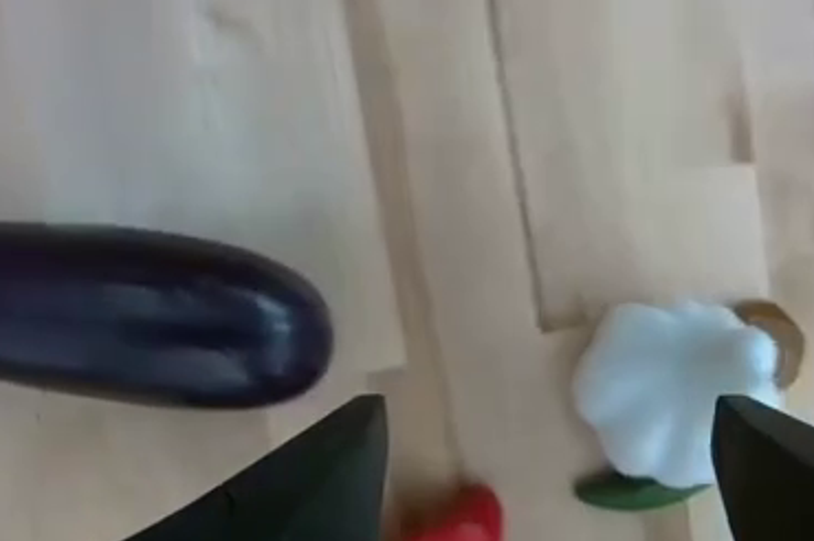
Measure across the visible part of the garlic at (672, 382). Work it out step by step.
Real size ≈ 5.6 cm
Edge pixels: (608, 456), (733, 314)
Size in pixels = √((733 - 608)² + (456 - 314)²) = 189 px
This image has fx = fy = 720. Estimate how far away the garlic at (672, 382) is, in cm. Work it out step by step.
Depth = focal length · real size / size in pixels = 720 · 5.6 / 189 = 21.3 cm
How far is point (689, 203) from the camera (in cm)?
24.3
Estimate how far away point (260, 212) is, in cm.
20.5
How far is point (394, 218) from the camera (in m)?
0.22
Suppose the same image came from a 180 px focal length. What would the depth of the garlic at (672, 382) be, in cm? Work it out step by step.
Depth = focal length · real size / size in pixels = 180 · 5.6 / 189 = 5.3 cm
